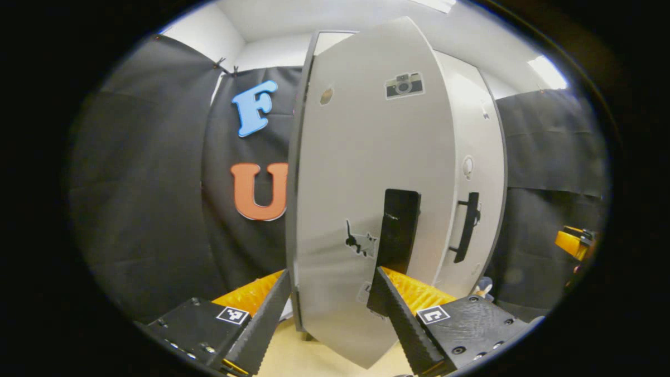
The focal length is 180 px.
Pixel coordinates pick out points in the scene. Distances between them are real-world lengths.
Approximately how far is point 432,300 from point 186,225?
914 millimetres

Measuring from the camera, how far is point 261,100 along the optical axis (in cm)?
80.4

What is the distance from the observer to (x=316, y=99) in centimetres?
28.7

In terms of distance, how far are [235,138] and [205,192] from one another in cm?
35.8

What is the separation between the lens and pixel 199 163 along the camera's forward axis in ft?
2.25

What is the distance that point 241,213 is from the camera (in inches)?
32.94

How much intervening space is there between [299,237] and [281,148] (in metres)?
0.67

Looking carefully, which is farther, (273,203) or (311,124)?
(273,203)

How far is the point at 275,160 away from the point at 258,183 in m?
0.16

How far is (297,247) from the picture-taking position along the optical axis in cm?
32.6

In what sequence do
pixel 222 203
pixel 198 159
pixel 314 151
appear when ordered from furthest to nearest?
pixel 222 203
pixel 198 159
pixel 314 151

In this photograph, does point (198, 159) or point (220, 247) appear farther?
point (220, 247)

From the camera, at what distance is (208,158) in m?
0.75

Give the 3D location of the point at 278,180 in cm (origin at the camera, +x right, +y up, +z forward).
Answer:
(-28.7, 4.7, 86.7)

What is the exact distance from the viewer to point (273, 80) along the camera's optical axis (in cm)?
80.2

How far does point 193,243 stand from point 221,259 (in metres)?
0.26

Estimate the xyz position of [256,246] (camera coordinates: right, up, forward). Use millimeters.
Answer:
(-431, -358, 868)

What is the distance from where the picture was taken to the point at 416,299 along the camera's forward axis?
83 millimetres

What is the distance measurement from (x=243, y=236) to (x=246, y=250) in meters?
0.10

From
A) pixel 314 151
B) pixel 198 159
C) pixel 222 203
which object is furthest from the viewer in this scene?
pixel 222 203

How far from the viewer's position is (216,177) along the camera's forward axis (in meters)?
0.78

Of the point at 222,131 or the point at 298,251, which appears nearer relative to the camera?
the point at 298,251

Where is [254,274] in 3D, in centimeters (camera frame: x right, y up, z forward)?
(-48.3, -57.7, 87.6)
